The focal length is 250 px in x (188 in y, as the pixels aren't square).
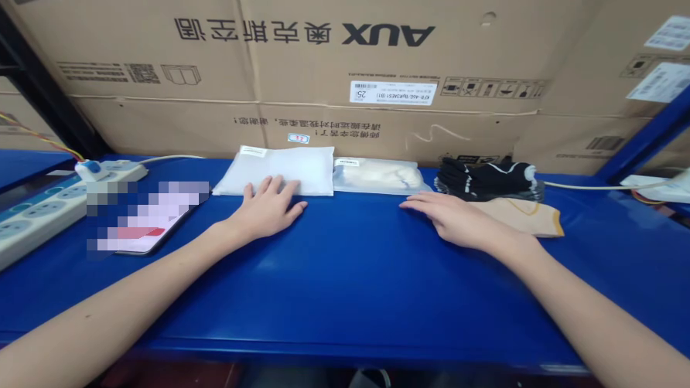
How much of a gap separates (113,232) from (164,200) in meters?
0.200

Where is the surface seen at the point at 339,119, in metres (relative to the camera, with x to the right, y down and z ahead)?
(-0.011, -0.189, 0.450)

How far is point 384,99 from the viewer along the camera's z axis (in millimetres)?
405

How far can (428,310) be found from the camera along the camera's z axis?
323mm

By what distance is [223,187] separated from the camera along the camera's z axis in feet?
1.451

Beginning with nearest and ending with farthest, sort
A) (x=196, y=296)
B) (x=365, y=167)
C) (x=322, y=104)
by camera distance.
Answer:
(x=196, y=296)
(x=322, y=104)
(x=365, y=167)

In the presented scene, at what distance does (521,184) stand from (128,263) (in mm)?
623

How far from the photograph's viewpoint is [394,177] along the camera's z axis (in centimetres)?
47.2

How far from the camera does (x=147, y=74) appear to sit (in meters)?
0.385

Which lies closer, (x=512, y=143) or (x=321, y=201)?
(x=321, y=201)

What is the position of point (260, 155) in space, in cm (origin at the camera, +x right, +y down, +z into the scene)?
(-16.9, -10.4, 48.3)

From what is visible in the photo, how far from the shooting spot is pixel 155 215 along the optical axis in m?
0.511

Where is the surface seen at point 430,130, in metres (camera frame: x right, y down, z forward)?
(0.168, -0.165, 0.469)

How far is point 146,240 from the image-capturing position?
1.140 feet

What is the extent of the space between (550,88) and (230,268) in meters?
0.616

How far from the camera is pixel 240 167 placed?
1.564 feet

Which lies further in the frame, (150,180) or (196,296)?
(150,180)

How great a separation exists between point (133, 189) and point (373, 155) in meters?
0.478

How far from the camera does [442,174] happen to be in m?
0.450

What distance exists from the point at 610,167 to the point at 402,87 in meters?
0.529

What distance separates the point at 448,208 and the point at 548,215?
187 millimetres

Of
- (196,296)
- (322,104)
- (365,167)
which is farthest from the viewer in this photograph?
(365,167)

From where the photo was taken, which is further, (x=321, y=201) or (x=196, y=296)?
(x=321, y=201)
